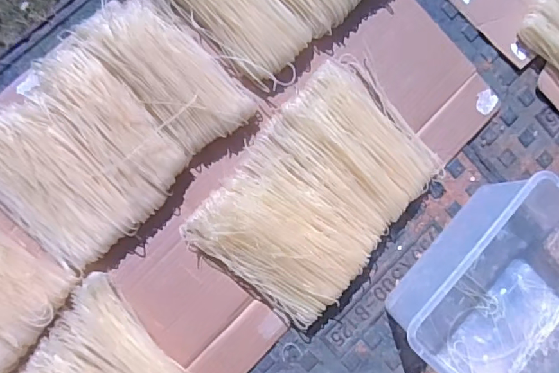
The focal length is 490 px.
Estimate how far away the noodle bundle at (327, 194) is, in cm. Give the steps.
Edge pixels: (380, 88), (230, 274)
Actual size ≈ 35.2 cm
Size in pixels = √((380 - 230)² + (274 - 88)²) = 239 px
Depth = focal length × actual size / size in pixels = 490 × 35.2 / 239 = 72.2 cm
